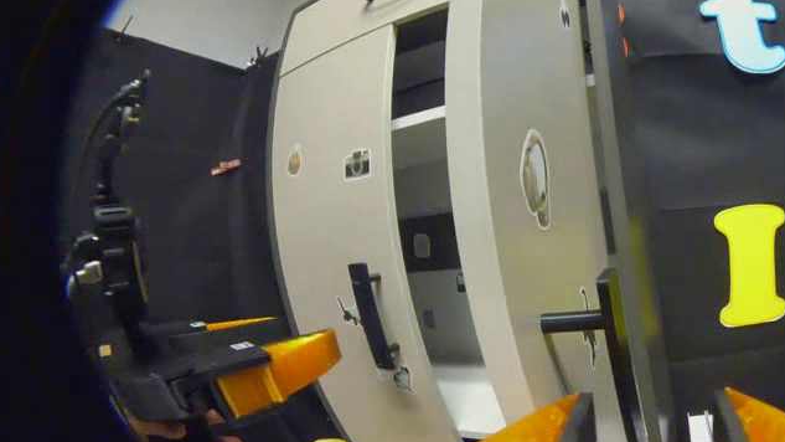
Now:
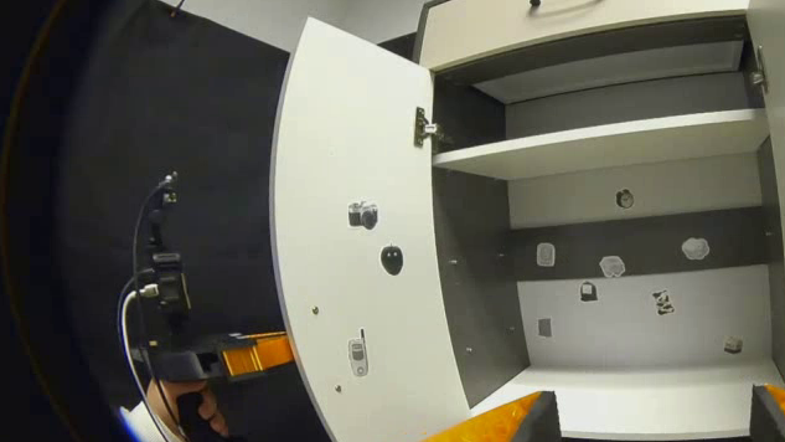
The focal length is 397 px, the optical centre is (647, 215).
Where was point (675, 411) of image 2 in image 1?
hidden
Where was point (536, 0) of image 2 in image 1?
out of view
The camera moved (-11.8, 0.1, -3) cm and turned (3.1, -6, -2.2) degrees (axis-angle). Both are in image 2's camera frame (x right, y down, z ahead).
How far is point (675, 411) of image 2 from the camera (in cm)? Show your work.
Match in image 1: hidden, so can't triangulate
Depth by eye: about 37.8 cm
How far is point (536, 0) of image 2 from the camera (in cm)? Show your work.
Match in image 1: out of view, so can't triangulate
Depth by eye: about 31.6 cm
